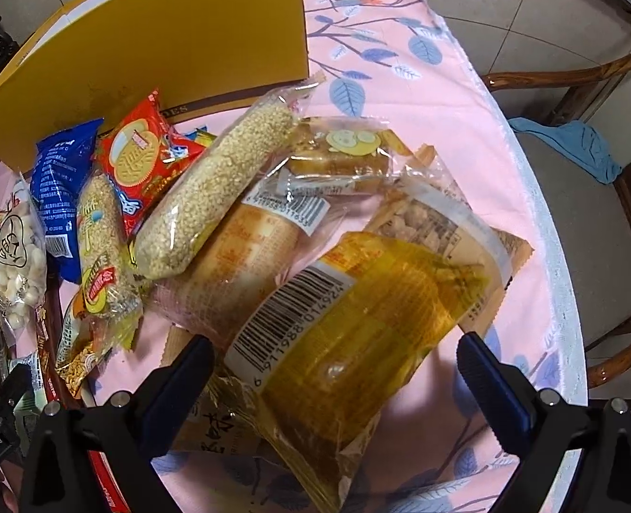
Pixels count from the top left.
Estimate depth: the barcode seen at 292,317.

The picture puts the barcode seen at 292,317 at a depth of 9.8 centimeters.

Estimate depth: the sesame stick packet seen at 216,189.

In camera coordinates, the sesame stick packet seen at 216,189 has a depth of 11.2 centimeters.

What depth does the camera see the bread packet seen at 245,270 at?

The estimated depth of the bread packet seen at 245,270 from the camera is 11.6 centimeters.

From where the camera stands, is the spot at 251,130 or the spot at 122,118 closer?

Of the spot at 251,130 and the spot at 122,118, the one in front from the camera's view is the spot at 251,130.

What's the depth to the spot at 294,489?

Looking through the camera, the spot at 294,489 is about 11.7 centimeters away.

